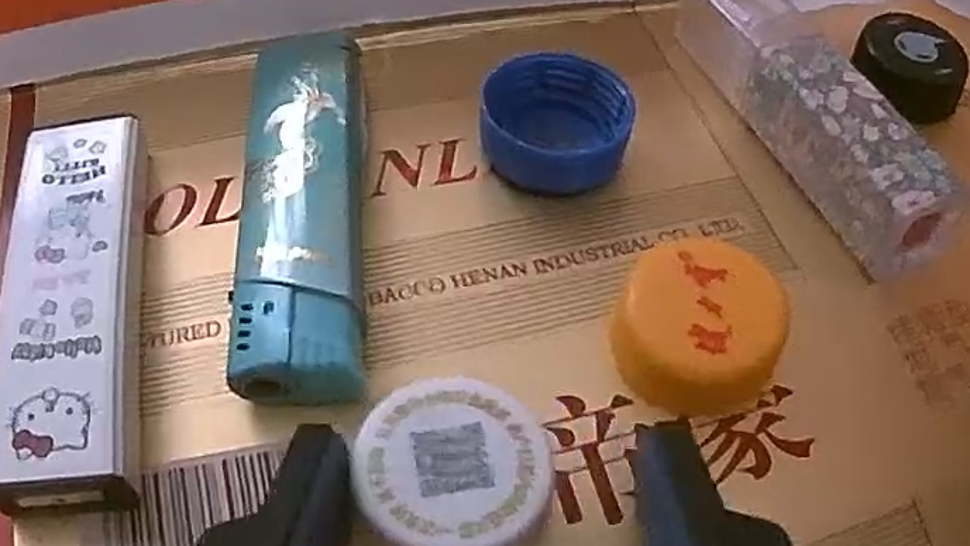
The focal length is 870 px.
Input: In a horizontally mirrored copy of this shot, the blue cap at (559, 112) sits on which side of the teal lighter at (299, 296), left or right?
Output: left
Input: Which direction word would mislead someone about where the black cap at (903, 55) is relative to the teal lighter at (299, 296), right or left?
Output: left
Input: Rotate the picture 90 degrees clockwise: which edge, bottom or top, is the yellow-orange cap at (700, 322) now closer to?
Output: bottom
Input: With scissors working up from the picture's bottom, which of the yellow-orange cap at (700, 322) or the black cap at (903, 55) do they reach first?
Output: the yellow-orange cap
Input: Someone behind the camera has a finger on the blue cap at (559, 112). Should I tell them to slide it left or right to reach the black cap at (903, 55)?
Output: right
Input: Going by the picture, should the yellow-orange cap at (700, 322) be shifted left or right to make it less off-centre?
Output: left
